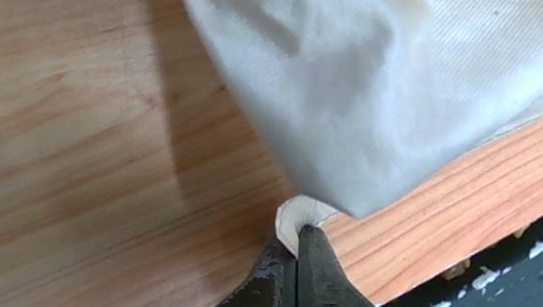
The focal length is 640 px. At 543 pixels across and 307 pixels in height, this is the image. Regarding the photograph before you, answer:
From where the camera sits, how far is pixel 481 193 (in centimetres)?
18.2

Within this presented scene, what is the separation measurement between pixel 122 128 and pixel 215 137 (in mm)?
20

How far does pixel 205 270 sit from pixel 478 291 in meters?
0.100

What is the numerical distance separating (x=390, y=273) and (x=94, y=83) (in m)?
0.099

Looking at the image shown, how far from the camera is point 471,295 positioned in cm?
19.9

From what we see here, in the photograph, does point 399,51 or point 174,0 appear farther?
point 174,0

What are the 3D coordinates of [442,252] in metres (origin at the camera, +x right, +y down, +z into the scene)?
(0.050, 0.029, 0.184)

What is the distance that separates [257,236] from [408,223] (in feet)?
0.153

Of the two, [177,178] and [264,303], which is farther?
[177,178]

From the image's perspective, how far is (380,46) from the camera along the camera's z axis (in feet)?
0.305

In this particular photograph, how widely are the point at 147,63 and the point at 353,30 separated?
4.4 cm

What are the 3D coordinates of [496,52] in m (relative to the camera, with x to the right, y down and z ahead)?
(0.033, -0.015, 0.092)

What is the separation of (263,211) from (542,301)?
13.0 centimetres

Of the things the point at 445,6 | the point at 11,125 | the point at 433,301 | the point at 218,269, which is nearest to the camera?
the point at 445,6

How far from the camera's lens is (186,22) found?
0.121 m

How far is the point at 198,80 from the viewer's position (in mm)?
127

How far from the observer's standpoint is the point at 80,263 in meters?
0.129

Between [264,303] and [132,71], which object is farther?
[132,71]

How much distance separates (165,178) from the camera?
0.131 m

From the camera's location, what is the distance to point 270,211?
0.483ft

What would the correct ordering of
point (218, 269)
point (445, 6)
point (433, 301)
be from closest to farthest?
1. point (445, 6)
2. point (218, 269)
3. point (433, 301)

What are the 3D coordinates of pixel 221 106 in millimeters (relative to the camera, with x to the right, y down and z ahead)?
(-10, -10, 131)

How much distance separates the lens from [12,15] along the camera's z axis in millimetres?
106
